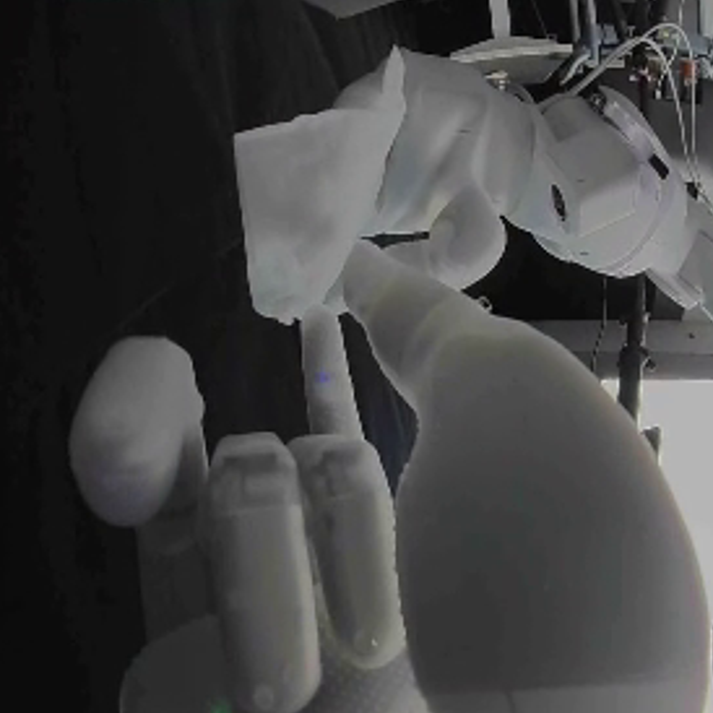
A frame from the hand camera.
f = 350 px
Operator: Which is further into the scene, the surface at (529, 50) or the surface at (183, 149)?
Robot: The surface at (529, 50)
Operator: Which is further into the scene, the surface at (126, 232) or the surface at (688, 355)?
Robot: The surface at (688, 355)
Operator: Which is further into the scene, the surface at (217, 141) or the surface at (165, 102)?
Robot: The surface at (217, 141)
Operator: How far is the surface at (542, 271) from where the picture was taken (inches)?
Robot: 98.0 inches
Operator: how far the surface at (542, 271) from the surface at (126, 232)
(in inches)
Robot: 106.9 inches
